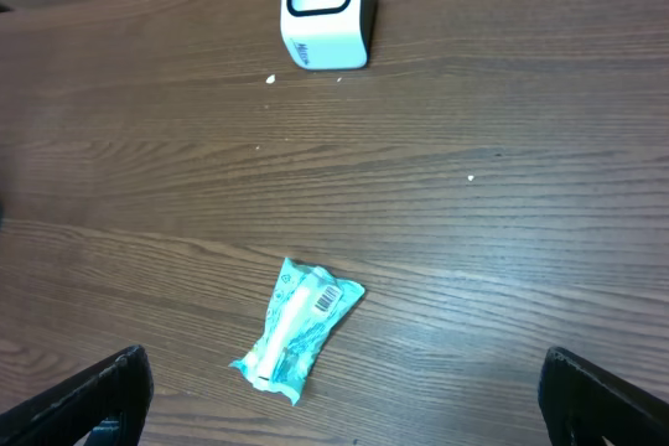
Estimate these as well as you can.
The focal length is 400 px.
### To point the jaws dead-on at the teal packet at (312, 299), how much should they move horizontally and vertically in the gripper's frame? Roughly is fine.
left: 3 cm, then down: 14 cm

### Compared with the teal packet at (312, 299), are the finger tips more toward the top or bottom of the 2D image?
bottom

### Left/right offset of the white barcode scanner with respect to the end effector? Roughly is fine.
left: 2 cm

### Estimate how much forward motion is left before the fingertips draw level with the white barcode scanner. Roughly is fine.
38 cm

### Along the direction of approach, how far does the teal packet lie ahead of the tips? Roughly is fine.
23 cm

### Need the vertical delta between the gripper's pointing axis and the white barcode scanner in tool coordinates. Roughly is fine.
up: 8 cm

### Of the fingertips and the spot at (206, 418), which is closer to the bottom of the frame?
the spot at (206, 418)

